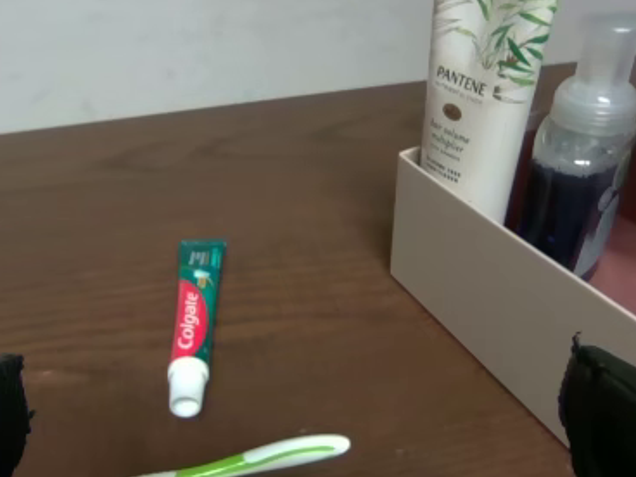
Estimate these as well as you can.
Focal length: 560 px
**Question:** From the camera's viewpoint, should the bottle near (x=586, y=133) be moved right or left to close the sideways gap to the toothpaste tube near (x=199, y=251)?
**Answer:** left

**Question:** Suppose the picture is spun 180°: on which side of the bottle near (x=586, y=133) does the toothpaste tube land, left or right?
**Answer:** right

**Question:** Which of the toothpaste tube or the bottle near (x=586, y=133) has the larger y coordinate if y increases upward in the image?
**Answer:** the bottle

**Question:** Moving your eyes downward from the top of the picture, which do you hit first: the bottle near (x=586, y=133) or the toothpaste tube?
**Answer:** the bottle

